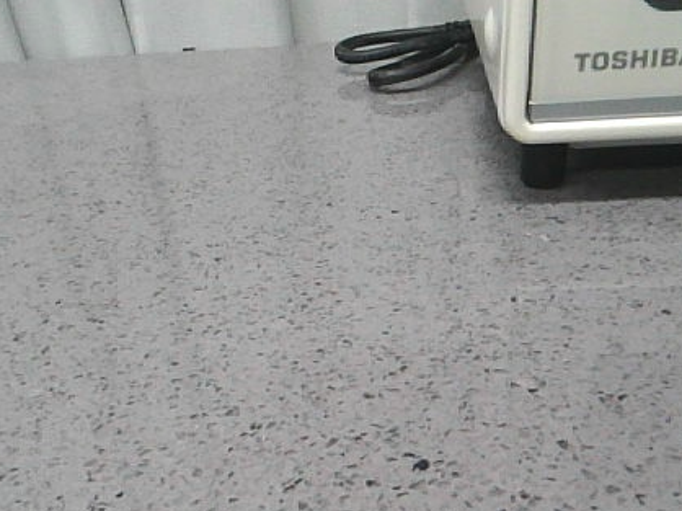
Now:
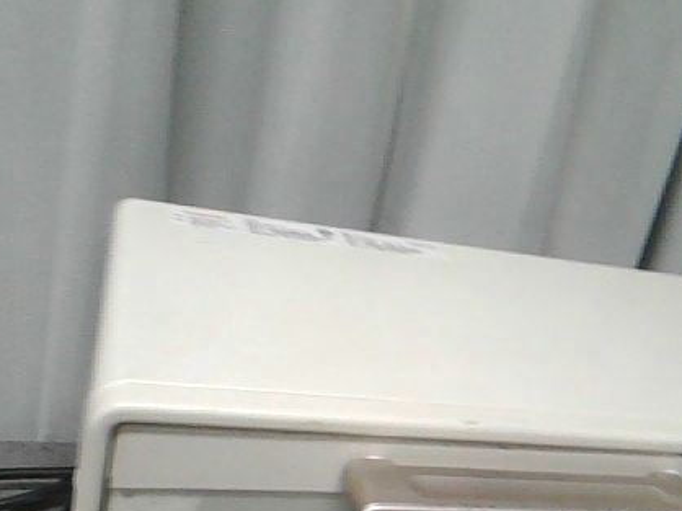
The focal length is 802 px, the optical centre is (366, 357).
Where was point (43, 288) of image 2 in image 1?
out of view
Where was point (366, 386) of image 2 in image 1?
out of view
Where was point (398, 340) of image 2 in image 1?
out of view
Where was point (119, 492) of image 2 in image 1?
out of view
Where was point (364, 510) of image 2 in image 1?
out of view
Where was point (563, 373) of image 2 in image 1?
out of view
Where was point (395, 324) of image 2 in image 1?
out of view
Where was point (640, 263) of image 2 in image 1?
out of view
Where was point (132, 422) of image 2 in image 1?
out of view
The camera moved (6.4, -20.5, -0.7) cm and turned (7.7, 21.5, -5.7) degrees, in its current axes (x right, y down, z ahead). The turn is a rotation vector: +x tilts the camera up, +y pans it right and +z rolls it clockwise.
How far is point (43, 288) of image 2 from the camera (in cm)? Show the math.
Same point in image 1: out of view, so can't triangulate
Depth ≈ 50.4 cm
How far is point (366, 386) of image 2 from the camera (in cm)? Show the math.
Same point in image 1: out of view, so can't triangulate
Depth ≈ 27.9 cm
